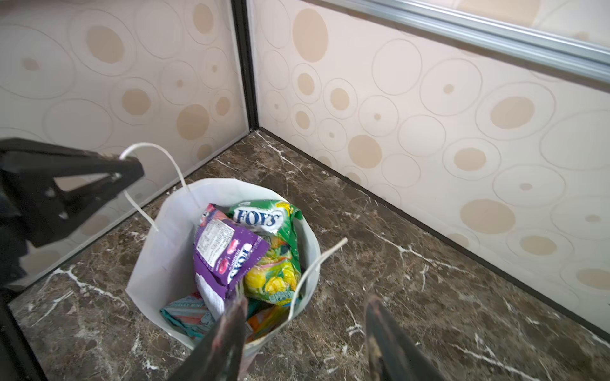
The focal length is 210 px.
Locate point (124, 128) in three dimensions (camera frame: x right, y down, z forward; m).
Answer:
(-0.424, -0.133, 0.502)

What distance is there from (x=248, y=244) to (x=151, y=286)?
0.402 feet

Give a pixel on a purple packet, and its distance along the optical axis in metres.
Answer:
(227,251), 0.261 metres

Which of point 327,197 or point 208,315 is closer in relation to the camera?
point 208,315

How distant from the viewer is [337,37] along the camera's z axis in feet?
1.600

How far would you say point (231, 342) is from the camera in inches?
3.08

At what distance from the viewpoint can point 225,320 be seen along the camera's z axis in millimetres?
78

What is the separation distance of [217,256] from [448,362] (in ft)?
1.607

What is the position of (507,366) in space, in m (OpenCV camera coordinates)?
(0.407, 0.335, 0.427)

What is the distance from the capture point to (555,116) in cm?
35.5

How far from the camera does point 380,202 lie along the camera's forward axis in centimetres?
65.9

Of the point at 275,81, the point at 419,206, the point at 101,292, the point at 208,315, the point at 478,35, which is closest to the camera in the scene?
the point at 208,315

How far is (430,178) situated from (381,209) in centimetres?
15.0

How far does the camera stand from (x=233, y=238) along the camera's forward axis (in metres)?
0.267

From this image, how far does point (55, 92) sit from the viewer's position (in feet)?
1.265

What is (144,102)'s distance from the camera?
0.509 metres

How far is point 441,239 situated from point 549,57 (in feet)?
1.378

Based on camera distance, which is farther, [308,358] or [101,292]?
[101,292]
